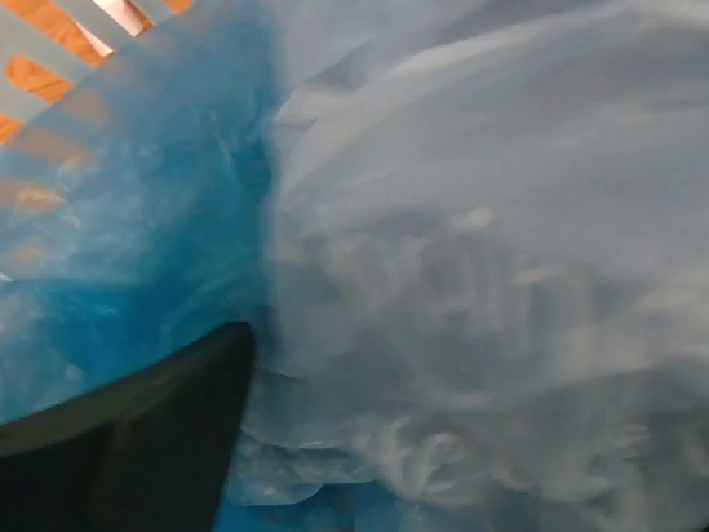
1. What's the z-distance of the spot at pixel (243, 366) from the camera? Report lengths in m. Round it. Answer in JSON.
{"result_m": 0.14}
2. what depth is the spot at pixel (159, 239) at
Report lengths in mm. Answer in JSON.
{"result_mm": 144}
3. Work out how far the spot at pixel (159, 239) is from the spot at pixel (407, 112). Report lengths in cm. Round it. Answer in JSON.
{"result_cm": 7}
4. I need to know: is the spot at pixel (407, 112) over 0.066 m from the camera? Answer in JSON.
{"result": true}
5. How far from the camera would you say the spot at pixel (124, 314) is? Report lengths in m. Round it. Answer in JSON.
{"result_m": 0.14}
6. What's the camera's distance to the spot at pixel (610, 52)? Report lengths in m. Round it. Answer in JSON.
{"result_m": 0.11}
